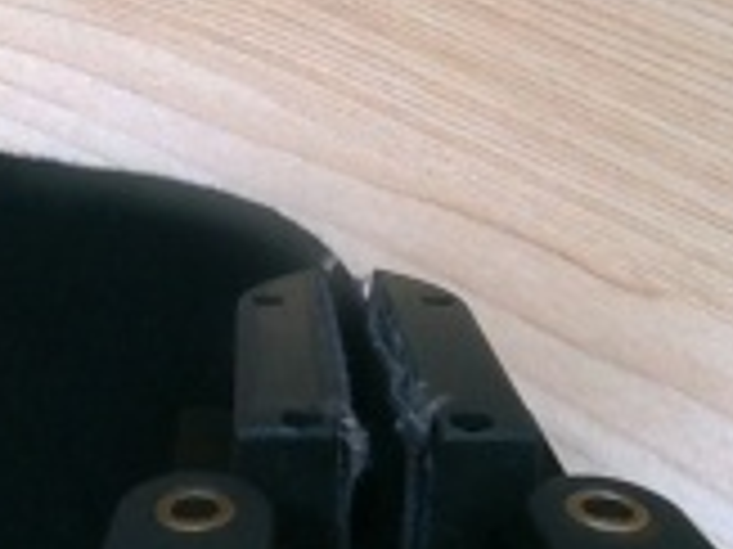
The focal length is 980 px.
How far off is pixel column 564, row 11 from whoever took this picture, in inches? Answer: Approximately 8.5 inches.
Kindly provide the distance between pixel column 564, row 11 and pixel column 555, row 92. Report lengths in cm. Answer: Approximately 2.2 centimeters.
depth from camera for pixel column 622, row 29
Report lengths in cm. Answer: Approximately 21.4 centimeters.
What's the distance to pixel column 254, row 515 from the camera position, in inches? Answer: Approximately 2.8 inches.
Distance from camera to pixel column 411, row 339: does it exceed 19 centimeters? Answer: Nope.
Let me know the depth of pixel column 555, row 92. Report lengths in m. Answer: Approximately 0.204 meters.
